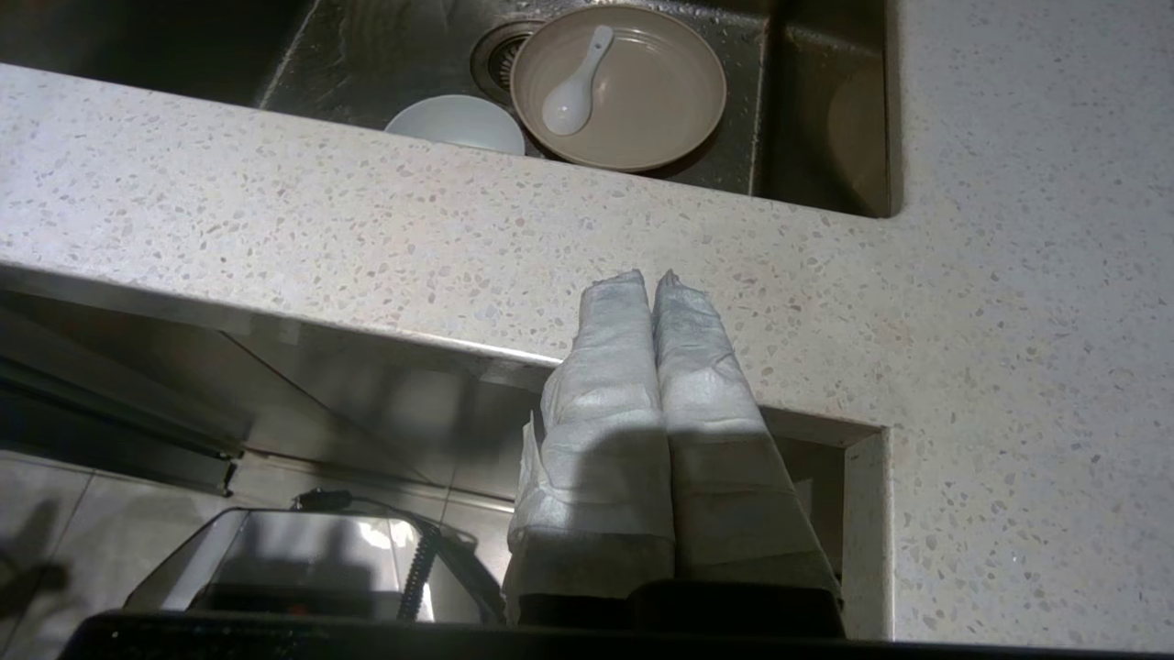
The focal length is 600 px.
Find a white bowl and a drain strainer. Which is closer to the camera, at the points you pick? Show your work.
White bowl: pixel (454, 117), depth ≈ 53.4 cm
Drain strainer: pixel (491, 60), depth ≈ 61.1 cm
Depths: 53.4 < 61.1
Closer: white bowl
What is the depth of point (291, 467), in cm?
105.7
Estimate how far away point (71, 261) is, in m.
0.26
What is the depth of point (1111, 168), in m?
0.31
